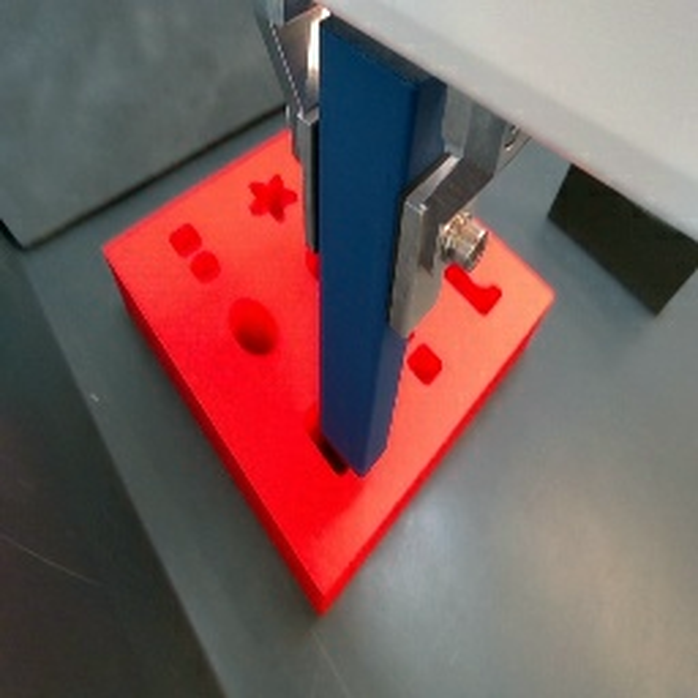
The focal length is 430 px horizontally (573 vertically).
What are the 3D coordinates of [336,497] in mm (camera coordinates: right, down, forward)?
(-2, 59, 231)

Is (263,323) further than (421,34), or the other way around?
(263,323)

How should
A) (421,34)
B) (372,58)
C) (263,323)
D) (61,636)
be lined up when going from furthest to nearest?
(263,323), (61,636), (372,58), (421,34)

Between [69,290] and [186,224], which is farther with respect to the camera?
[69,290]

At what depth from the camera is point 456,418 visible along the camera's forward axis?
0.258m

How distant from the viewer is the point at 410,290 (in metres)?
0.128

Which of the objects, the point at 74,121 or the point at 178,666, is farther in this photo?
the point at 74,121

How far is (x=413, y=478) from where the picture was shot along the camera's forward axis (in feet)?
0.786

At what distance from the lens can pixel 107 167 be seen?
1.197 feet

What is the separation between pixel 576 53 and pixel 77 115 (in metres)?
0.399

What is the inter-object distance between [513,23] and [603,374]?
33.9cm

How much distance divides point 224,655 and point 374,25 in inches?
9.68

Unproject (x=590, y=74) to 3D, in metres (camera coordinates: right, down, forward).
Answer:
(0.036, -0.030, 0.060)

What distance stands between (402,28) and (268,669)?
0.245m

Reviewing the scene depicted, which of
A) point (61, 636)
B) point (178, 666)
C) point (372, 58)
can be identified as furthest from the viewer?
point (178, 666)

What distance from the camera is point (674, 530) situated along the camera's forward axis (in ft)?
0.956

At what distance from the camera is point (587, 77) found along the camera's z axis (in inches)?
2.39

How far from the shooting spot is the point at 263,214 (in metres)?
0.316

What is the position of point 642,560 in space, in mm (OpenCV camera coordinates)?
(200, 104, 281)

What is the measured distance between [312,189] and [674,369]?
0.359 m

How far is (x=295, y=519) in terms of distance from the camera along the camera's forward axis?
0.225 metres

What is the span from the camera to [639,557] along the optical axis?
0.923 ft
